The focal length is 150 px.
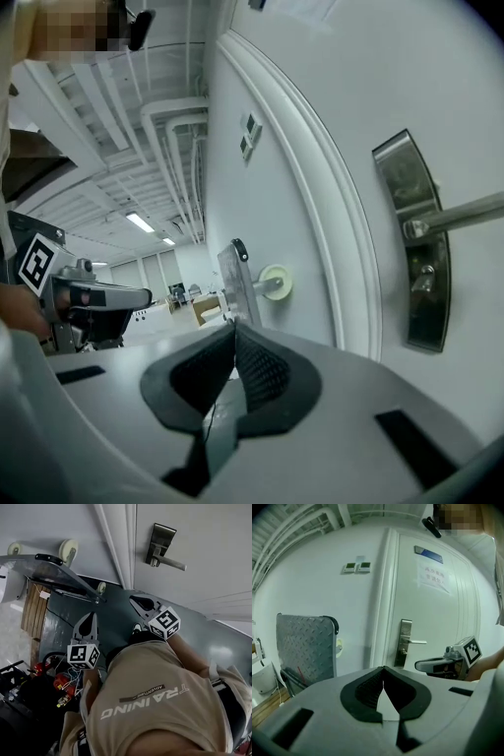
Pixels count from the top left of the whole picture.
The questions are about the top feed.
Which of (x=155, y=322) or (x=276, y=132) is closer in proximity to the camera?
(x=276, y=132)

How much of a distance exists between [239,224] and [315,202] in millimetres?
700

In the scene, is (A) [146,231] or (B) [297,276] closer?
(B) [297,276]

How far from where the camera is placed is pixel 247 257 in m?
0.428

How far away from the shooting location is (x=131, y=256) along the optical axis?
11.527ft

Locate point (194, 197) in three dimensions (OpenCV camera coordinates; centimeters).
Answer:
(-95.9, -93.0, 231.4)

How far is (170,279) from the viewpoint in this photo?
3.777m

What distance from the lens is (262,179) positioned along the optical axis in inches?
21.28

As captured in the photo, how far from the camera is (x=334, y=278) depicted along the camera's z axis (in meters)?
0.315

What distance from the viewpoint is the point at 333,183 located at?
27.3 centimetres

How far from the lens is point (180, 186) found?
1.838m

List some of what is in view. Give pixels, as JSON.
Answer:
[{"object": "door lock", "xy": [418, 246]}, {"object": "lever handle", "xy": [464, 214]}]

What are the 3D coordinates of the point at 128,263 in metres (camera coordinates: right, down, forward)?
(-3.814, 0.362, 3.728)

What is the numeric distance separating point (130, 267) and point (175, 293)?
5.727 feet

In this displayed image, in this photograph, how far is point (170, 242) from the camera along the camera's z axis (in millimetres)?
3529

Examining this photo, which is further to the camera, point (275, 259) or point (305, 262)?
point (275, 259)

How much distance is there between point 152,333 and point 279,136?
4.921 meters

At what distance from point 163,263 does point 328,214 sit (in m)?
4.370
